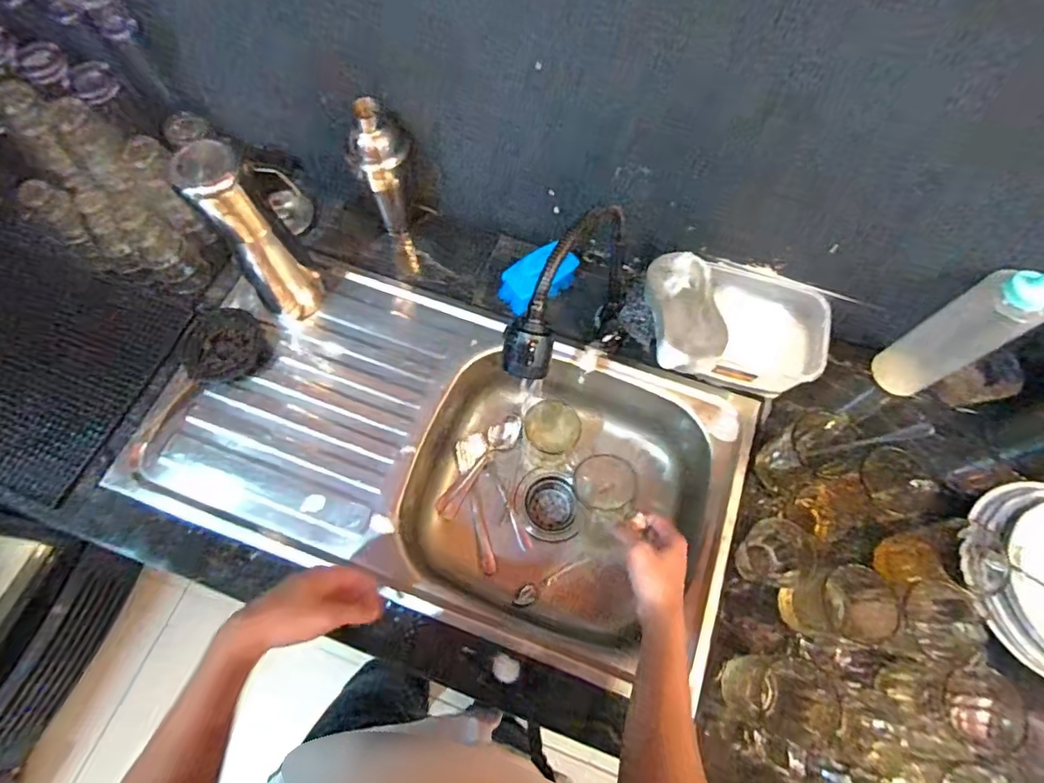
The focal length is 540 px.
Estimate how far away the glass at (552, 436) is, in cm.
76.9
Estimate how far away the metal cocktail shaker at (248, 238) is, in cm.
65.9
